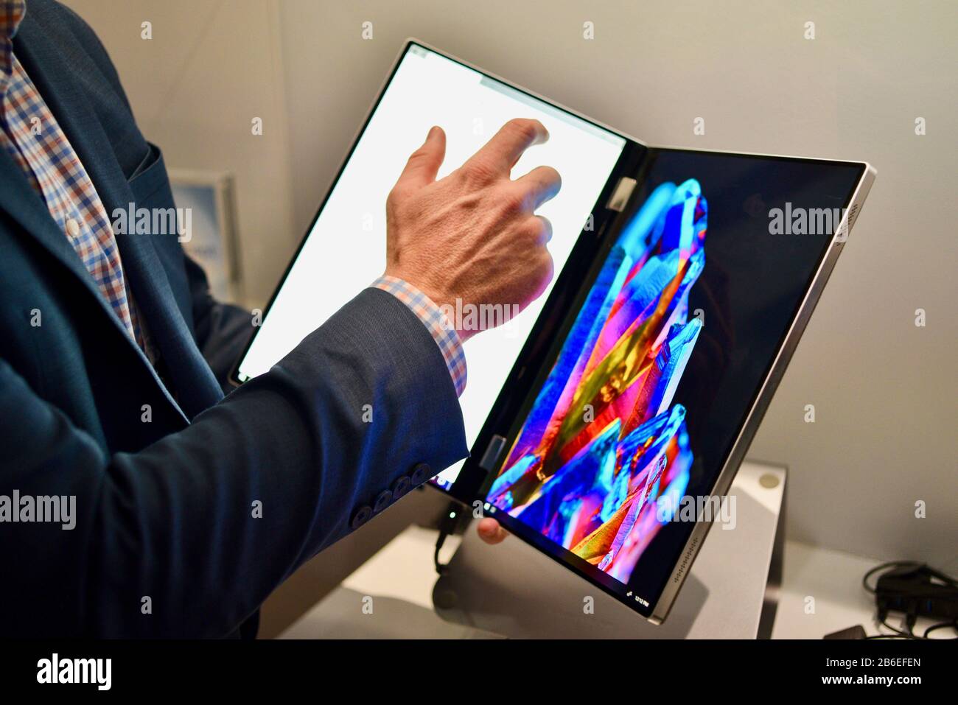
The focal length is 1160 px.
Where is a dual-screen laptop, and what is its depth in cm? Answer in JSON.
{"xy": [603, 323], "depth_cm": 83.8}
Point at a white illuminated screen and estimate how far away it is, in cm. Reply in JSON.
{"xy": [380, 168], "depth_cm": 92.5}
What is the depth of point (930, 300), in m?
0.908
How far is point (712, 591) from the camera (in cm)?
88.8
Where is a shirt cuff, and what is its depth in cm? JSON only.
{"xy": [431, 325], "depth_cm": 73.3}
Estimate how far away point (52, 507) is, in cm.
63.7
